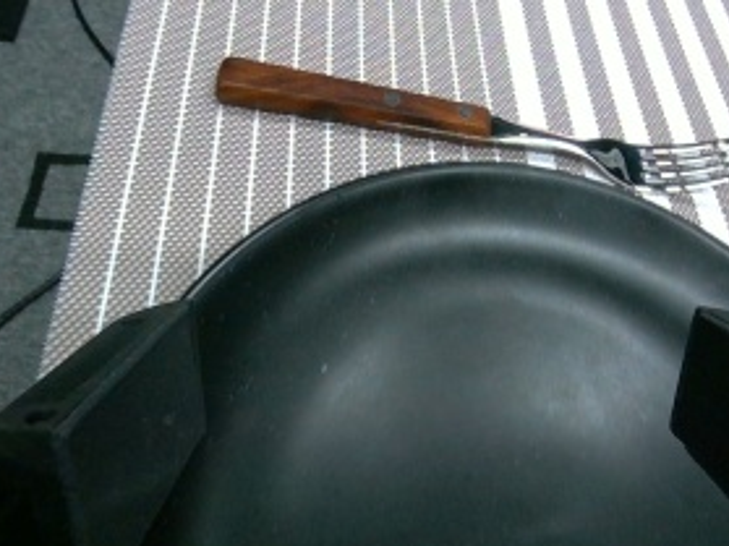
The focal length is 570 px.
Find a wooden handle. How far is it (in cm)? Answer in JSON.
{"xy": [257, 84], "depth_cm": 19.9}
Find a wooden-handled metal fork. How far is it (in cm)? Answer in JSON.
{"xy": [670, 168], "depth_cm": 22.6}
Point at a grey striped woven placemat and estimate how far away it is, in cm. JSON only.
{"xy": [654, 71], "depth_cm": 25.2}
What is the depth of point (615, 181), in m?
0.216
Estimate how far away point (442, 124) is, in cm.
20.5
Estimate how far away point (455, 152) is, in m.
0.211
